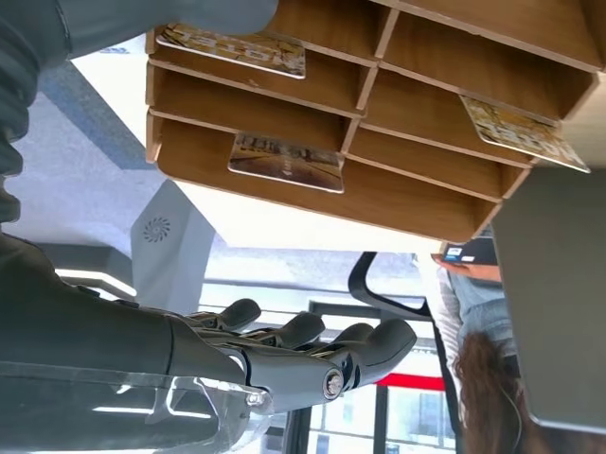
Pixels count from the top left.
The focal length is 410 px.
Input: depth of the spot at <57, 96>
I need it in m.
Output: 1.624 m.
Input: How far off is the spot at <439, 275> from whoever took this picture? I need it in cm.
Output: 96.8 cm.
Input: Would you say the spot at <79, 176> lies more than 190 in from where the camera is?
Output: No.
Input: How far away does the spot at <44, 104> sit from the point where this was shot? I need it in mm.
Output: 1675 mm.
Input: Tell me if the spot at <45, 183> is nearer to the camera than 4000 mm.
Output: Yes.
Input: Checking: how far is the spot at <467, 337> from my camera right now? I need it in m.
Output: 0.907 m.
